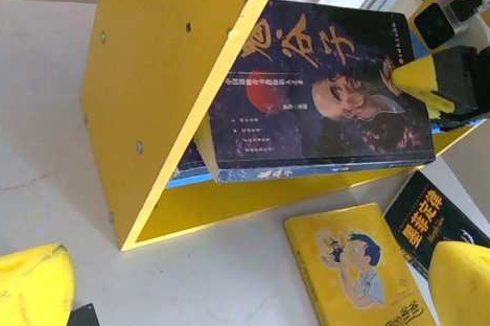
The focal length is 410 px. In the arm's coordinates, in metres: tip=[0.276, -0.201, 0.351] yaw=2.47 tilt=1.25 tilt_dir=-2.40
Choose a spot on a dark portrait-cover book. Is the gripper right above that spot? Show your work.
Dark portrait-cover book: at (308, 101)
Going straight down, the gripper lands: below the picture
Offset right in the picture ≈ 0.104 m
Offset up in the picture ≈ 0.199 m
Picture right, in the arm's axes = (cos(yaw), sin(yaw)) = (cos(2.47), sin(2.47)) = (-0.783, 0.622)
Picture up, in the arm's axes = (-sin(yaw), cos(yaw)) = (-0.622, -0.783)
Move = offset right × picture right + offset up × picture up = 0.104 × (-0.783, 0.622) + 0.199 × (-0.622, -0.783) = (-0.205, -0.091) m
New position = tip + move = (0.276, -0.201) + (-0.205, -0.091) = (0.071, -0.292) m
Length of the move = √((-0.205)² + (-0.091)²) = 0.224 m
Lined up (within 0.02 m)? 0.224 ≥ 0.02, so no
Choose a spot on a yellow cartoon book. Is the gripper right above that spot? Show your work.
Yellow cartoon book: at (375, 318)
Going straight down, the gripper lands: below the picture
Offset right in the picture ≈ 0.297 m
Offset up in the picture ≈ 0.112 m
Picture right, in the arm's axes = (cos(yaw), sin(yaw)) = (cos(2.47), sin(2.47)) = (-0.783, 0.622)
Picture up, in the arm's axes = (-sin(yaw), cos(yaw)) = (-0.622, -0.783)
Move = offset right × picture right + offset up × picture up = 0.297 × (-0.783, 0.622) + 0.112 × (-0.622, -0.783) = (-0.302, 0.097) m
New position = tip + move = (0.276, -0.201) + (-0.302, 0.097) = (-0.026, -0.104) m
Length of the move = √((-0.302)² + 0.097²) = 0.317 m
Lined up (within 0.02 m)? 0.317 ≥ 0.02, so no
